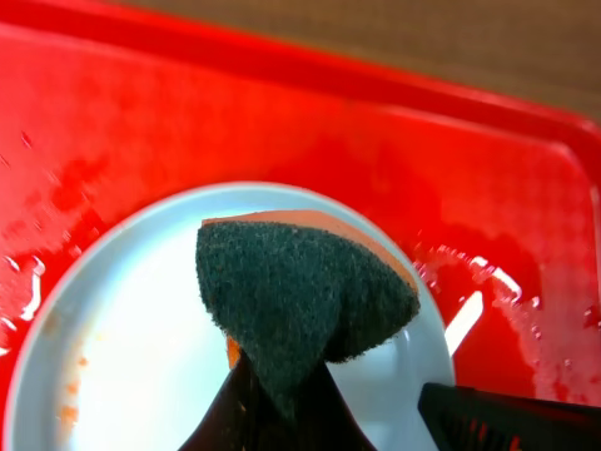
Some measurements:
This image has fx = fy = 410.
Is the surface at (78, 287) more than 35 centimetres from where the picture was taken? No.
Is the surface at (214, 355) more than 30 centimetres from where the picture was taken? No.
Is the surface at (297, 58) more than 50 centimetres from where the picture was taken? No.
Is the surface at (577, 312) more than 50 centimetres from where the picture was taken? No.
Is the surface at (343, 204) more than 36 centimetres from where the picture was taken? No.
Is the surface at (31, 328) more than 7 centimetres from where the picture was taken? Yes.
